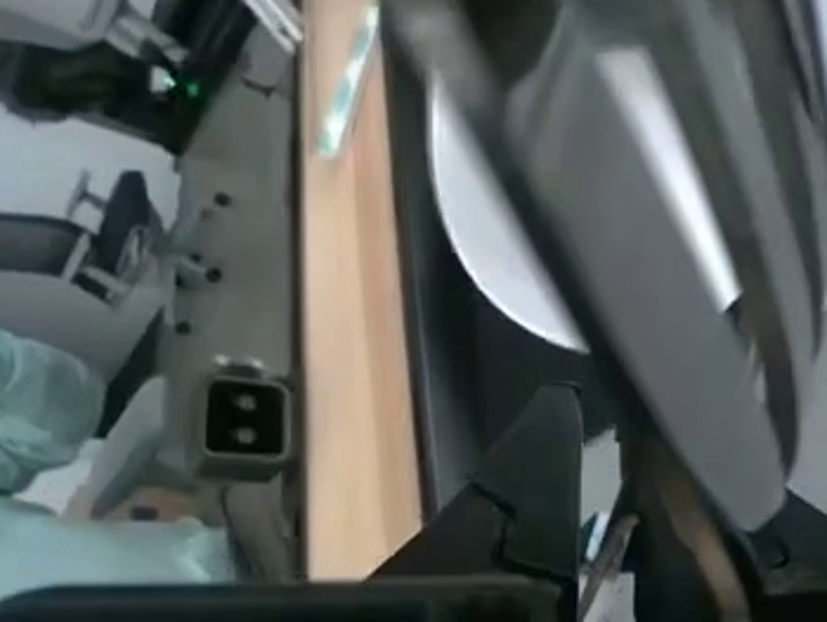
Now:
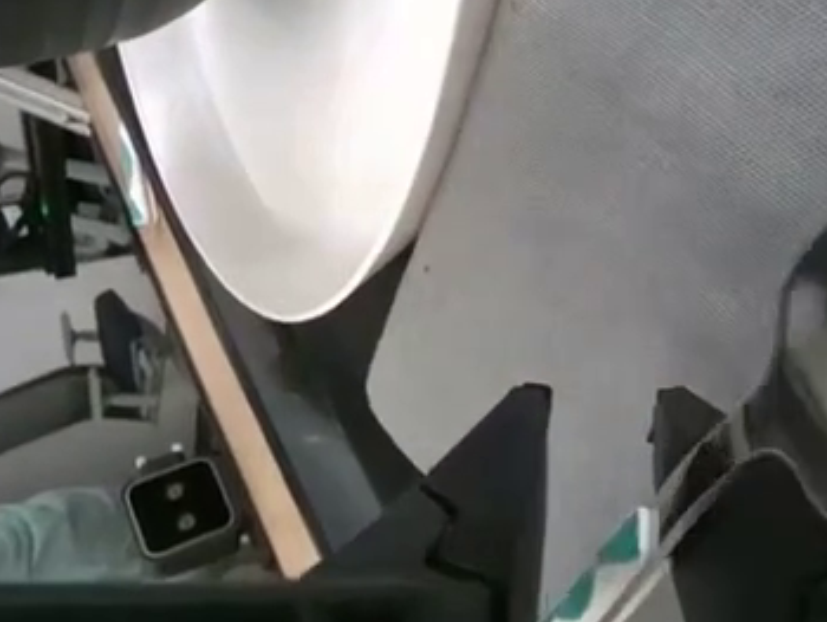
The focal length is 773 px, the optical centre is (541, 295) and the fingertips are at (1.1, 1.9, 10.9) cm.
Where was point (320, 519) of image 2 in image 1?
[435, 495]
